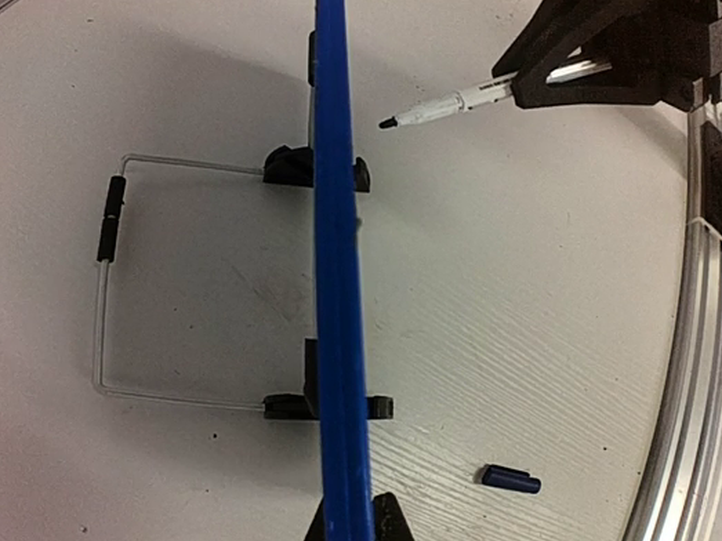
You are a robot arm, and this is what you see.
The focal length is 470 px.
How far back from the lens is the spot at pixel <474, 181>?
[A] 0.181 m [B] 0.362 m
B
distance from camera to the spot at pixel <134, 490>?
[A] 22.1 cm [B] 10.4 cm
A
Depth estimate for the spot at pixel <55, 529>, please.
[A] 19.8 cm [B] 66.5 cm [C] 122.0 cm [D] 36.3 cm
A
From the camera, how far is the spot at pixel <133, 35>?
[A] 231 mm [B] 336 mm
B
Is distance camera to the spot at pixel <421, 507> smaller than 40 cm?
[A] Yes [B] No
A
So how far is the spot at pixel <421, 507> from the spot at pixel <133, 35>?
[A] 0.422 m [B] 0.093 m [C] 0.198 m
A
